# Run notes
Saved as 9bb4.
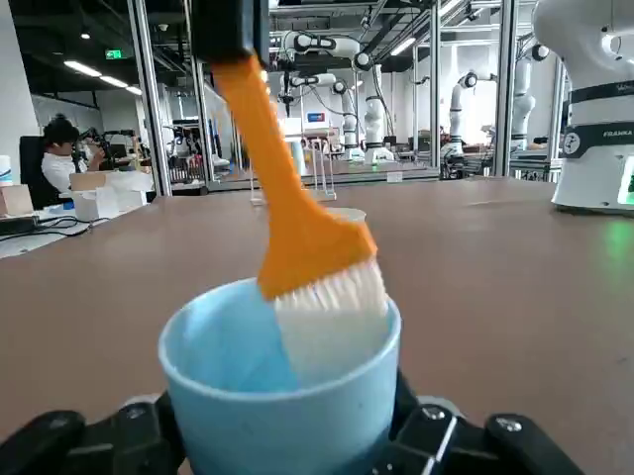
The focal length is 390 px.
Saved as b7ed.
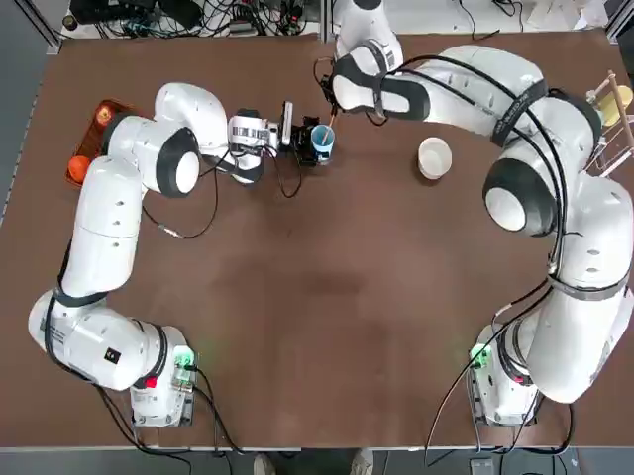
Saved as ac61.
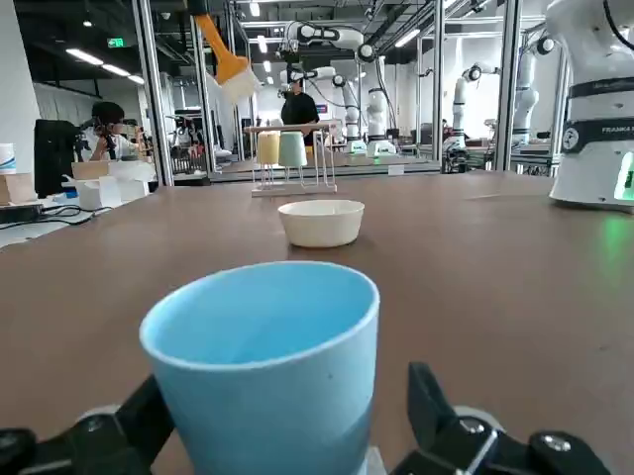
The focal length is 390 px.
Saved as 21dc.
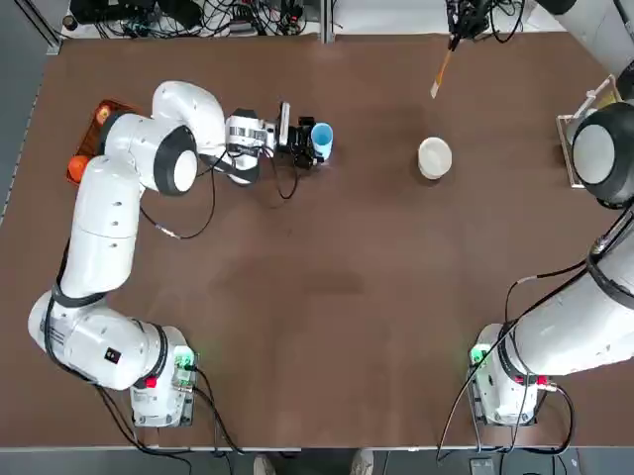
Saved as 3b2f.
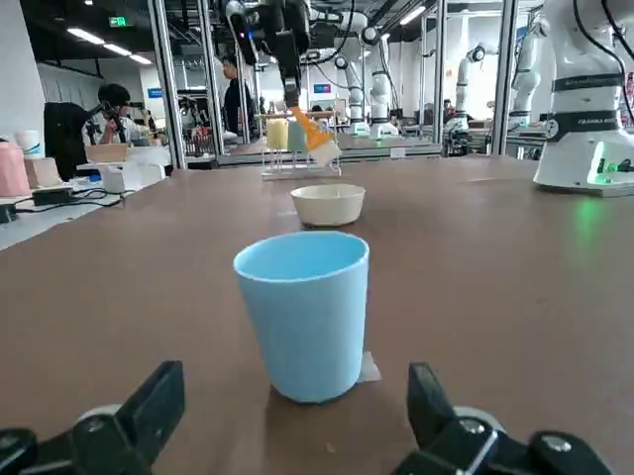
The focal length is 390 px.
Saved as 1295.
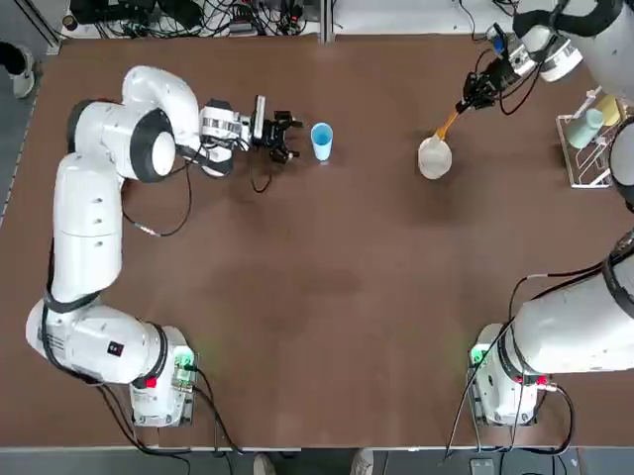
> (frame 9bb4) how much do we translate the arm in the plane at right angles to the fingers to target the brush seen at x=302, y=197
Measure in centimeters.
Right by 0.4 cm and up by 6.9 cm
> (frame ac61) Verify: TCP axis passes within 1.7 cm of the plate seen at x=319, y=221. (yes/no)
No
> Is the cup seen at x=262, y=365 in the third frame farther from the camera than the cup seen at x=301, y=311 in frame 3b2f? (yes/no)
No
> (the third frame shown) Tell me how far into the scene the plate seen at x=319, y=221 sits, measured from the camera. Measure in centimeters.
48.0 cm
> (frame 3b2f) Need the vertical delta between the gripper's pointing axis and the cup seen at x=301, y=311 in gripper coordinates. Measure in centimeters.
Up by 1.0 cm
